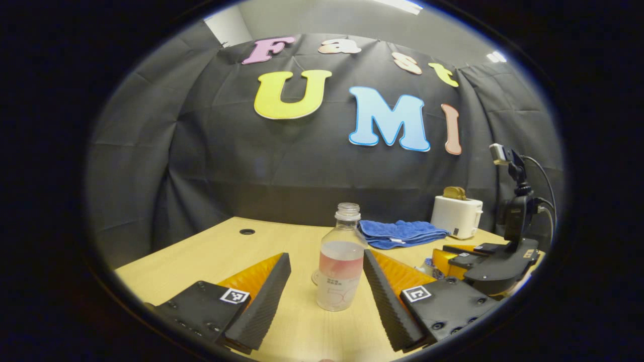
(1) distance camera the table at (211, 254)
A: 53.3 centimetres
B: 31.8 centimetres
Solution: B
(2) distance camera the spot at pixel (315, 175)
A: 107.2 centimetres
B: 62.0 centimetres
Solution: B
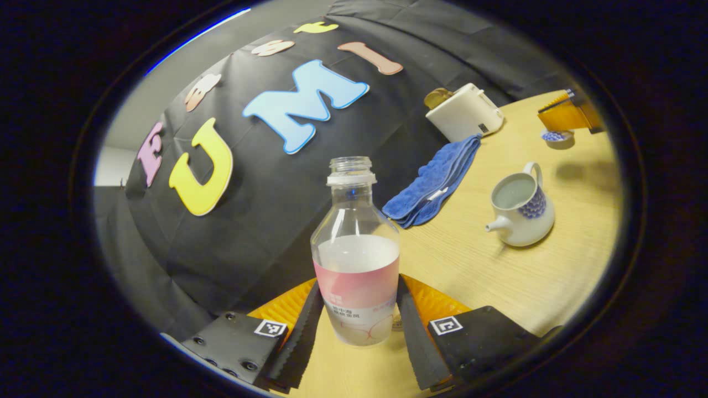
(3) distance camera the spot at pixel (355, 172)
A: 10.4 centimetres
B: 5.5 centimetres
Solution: A
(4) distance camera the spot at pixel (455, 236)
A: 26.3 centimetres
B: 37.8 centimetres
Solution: A
